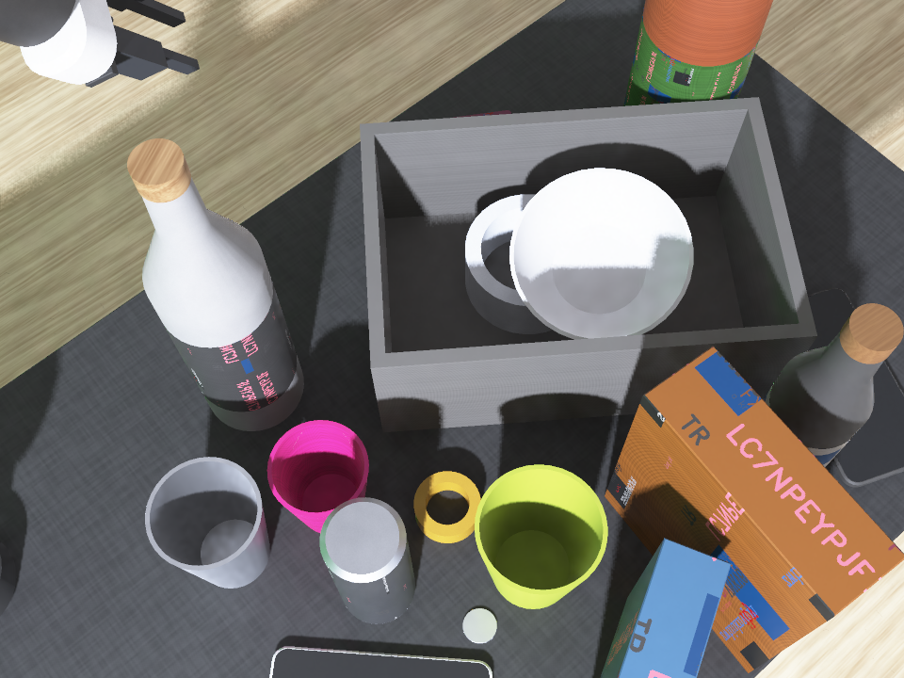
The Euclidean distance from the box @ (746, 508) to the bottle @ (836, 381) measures 105 mm.
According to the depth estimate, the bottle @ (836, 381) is 640 mm from the camera.
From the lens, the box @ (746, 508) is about 595 mm away.
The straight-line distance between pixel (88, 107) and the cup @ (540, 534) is 1245 mm.
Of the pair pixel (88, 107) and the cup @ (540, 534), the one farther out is pixel (88, 107).
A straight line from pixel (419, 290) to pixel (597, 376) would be 186 mm long.
